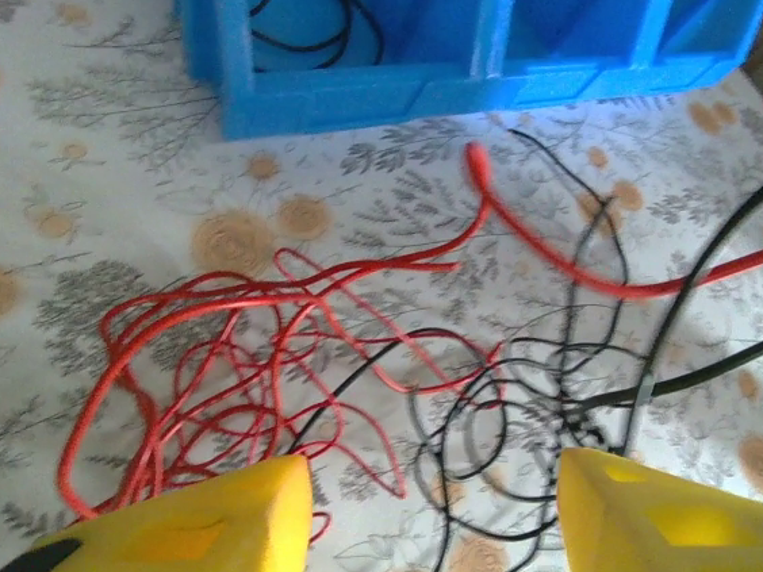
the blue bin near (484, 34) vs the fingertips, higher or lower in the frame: Higher.
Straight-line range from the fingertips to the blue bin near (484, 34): 27.2cm.
